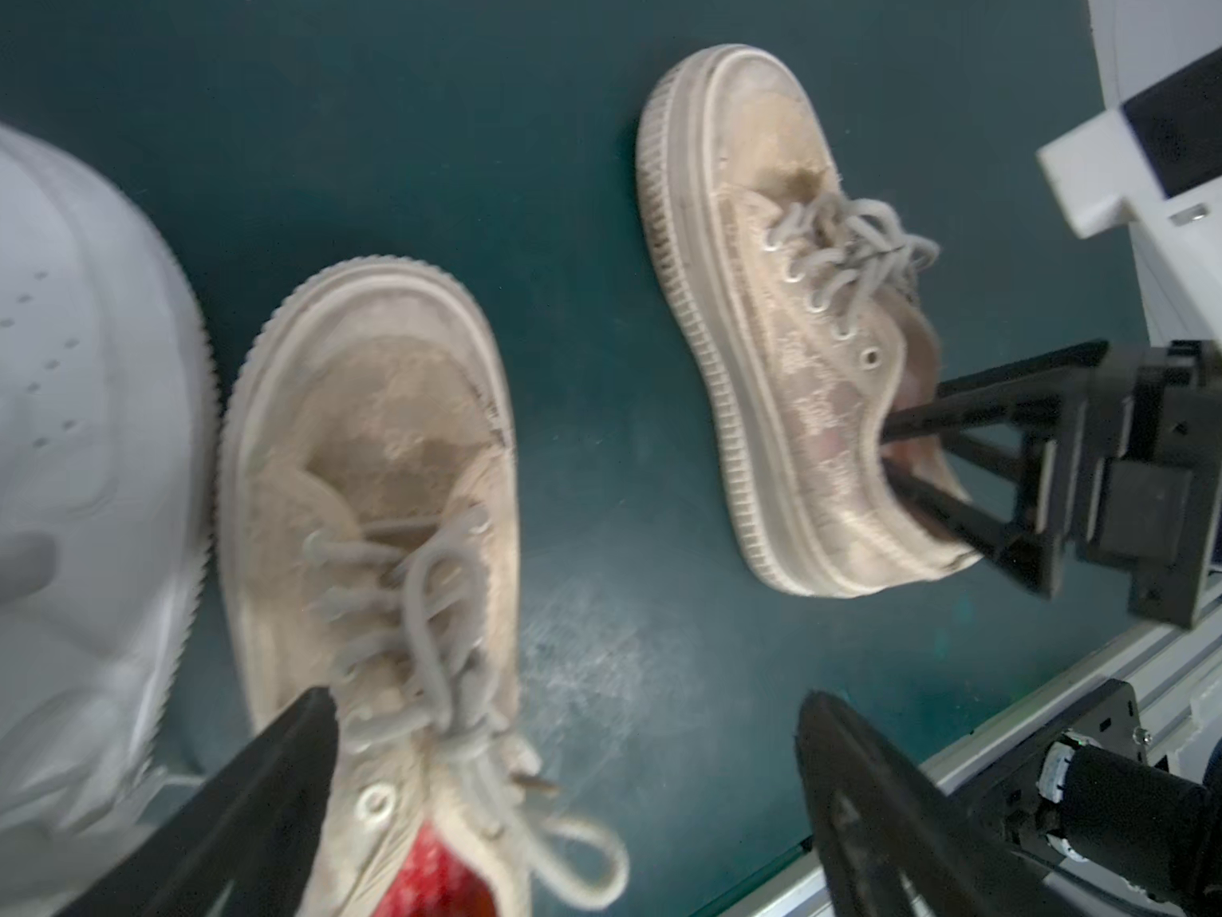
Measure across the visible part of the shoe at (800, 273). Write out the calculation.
True size ≈ 22.8 cm
Endpoints: (731, 45), (896, 584)
Apparent size = √((896 - 731)² + (584 - 45)²) = 564 px
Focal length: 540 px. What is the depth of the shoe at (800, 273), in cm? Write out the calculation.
Distance = focal length · true size / apparent size = 540 · 22.8 / 564 = 21.8 cm
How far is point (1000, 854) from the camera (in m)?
0.058
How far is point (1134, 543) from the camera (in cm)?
15.7
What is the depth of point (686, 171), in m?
0.227
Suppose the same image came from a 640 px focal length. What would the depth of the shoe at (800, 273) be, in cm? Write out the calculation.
Distance = focal length · true size / apparent size = 640 · 22.8 / 564 = 25.9 cm
